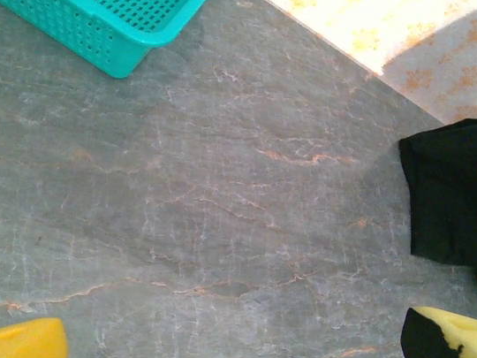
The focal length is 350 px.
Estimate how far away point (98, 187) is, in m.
0.342
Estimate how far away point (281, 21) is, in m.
0.598
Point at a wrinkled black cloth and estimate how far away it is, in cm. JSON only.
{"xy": [458, 165], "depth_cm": 51.6}
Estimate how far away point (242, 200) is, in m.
0.415
